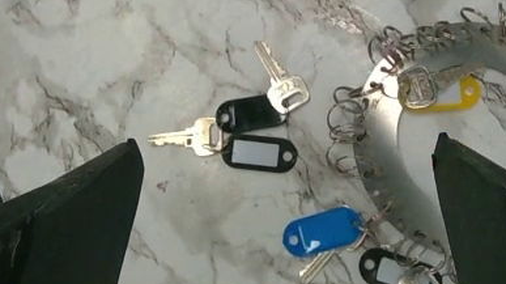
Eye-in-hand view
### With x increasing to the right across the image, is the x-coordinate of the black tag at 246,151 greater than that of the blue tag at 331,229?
no

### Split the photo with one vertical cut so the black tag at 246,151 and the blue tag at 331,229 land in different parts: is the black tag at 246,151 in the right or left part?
left

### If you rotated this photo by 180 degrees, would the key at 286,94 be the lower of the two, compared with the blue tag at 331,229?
yes

